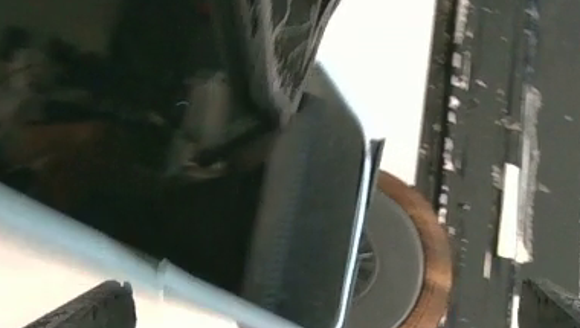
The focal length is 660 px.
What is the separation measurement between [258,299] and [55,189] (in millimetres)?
68

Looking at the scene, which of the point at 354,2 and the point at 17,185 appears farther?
the point at 354,2

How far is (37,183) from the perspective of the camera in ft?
0.317

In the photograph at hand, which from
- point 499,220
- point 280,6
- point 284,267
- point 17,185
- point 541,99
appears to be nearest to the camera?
point 17,185

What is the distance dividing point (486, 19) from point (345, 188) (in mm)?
360

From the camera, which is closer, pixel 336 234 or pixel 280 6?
pixel 280 6

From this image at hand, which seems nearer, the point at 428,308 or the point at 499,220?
the point at 428,308

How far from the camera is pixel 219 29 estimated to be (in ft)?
0.481

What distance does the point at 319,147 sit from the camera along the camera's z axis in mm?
186

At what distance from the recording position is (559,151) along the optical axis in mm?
486

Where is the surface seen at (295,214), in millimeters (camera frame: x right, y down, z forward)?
(2, 14, 176)

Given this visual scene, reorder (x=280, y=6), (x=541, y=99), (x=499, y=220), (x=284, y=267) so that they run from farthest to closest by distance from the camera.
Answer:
1. (x=541, y=99)
2. (x=499, y=220)
3. (x=284, y=267)
4. (x=280, y=6)

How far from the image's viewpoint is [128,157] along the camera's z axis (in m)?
0.117

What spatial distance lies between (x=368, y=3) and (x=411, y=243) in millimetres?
273

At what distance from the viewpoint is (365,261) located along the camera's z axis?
25.6 cm

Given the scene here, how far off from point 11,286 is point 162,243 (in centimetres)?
30.4

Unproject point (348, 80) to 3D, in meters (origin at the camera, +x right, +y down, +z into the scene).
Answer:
(0.042, -0.058, 0.469)

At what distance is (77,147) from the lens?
4.17 inches

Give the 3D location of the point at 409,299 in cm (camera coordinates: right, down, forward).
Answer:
(4.7, 5.3, 25.3)

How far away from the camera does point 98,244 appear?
0.104m

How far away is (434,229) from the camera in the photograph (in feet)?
0.869

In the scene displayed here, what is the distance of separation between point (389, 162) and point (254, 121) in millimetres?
313
